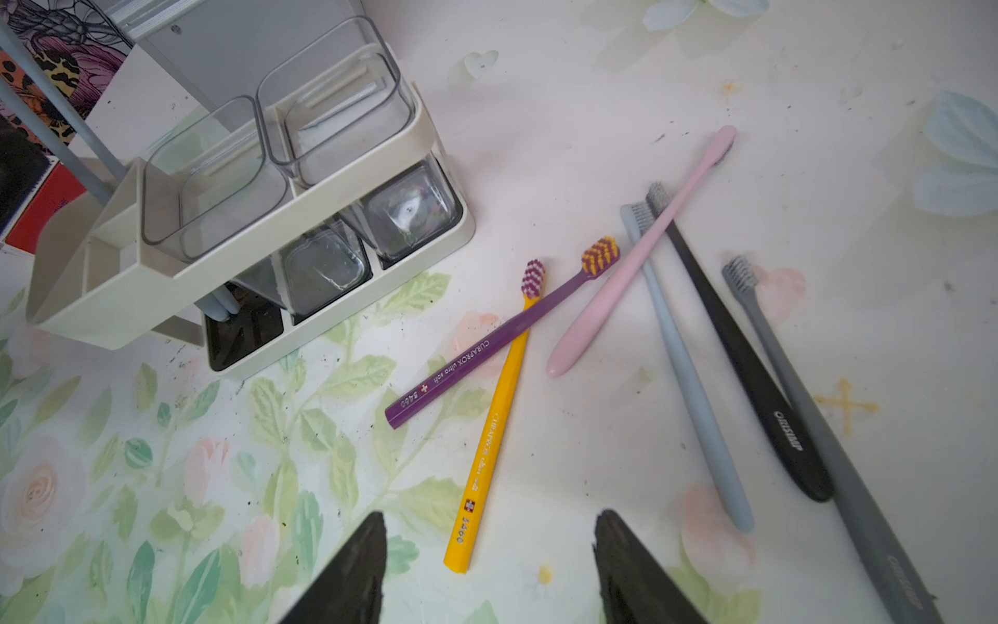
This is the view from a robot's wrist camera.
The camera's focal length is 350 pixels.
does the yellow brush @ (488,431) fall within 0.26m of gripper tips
yes
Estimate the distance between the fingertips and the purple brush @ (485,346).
0.134m
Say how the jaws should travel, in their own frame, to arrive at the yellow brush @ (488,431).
left by 0.002m, then down by 0.060m, then forward by 0.099m
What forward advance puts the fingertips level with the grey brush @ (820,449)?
0.068m
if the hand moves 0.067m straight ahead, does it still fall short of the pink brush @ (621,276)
yes
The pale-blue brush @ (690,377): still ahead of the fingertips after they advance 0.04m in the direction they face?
yes
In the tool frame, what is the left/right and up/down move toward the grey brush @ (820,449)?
right by 0.162m, then down by 0.040m
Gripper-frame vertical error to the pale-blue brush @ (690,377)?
down by 0.024m
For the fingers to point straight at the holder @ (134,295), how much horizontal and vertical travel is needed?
left by 0.185m, then up by 0.021m
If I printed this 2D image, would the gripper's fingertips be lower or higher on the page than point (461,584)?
higher
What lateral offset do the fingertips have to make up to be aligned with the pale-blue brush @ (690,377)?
right by 0.111m
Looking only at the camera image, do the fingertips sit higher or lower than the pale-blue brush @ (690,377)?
lower
